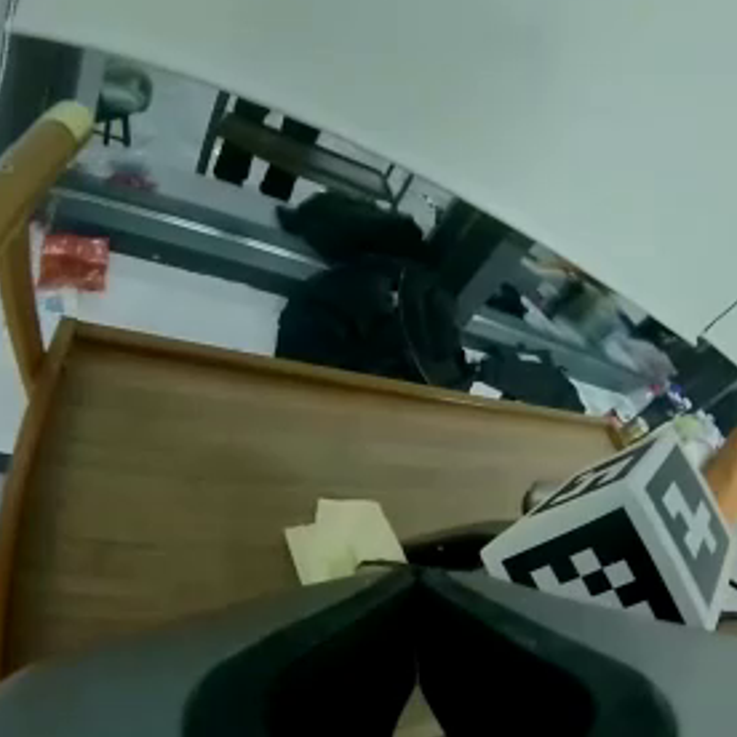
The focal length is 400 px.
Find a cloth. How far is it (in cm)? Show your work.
Position in the image: (337, 543)
Endpoints: (290, 549), (388, 523)
Size in pixels = sqrt((388 - 290)^2 + (549 - 523)^2) = 101 px
Physical size: about 6.5 cm
Distance = focal length * physical size / size in pixels = 400 * 6.5 / 101 = 25.7 cm
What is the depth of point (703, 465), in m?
1.176
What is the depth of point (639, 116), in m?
0.560
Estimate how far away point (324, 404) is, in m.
0.319
